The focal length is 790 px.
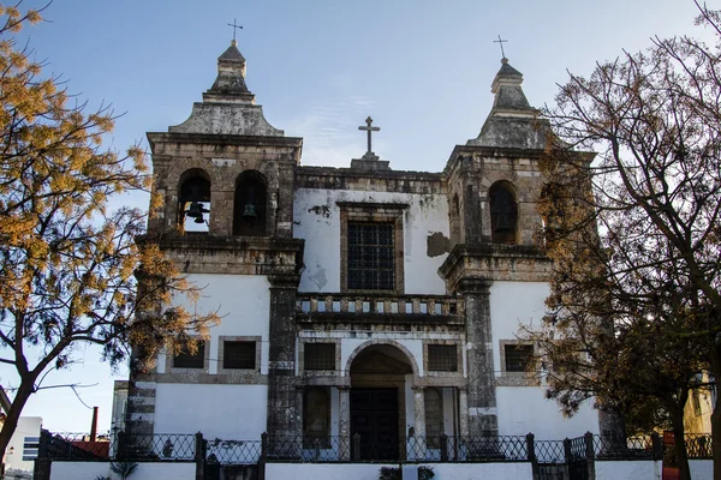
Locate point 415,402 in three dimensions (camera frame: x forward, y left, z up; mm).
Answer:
(22359, -1543, -4595)

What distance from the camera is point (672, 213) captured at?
1362cm

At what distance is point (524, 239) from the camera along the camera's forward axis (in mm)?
24062

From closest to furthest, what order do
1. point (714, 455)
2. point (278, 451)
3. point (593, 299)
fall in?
point (714, 455)
point (593, 299)
point (278, 451)

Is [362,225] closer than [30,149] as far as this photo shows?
No

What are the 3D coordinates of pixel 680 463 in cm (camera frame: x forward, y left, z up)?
(1675, -677, -474)

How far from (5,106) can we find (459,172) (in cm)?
1440

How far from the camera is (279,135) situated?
80.0ft

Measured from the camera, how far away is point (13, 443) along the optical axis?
4812 centimetres

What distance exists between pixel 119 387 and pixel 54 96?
86.9 ft

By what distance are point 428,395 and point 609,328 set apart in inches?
298

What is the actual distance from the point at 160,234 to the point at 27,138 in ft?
26.0

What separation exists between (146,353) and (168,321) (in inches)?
31.8

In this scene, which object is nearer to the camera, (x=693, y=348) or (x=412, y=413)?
(x=693, y=348)

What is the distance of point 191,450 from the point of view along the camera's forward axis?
20.6 m

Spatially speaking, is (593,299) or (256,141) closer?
(593,299)

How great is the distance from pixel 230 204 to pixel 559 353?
35.4ft

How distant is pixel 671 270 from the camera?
13.9 m

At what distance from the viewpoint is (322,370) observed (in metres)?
22.4

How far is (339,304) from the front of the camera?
23.0 metres

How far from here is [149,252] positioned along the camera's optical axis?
16.5 meters

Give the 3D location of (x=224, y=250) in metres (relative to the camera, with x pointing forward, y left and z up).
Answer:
(22.67, 3.90, -0.29)

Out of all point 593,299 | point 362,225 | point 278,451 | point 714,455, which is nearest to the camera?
point 714,455
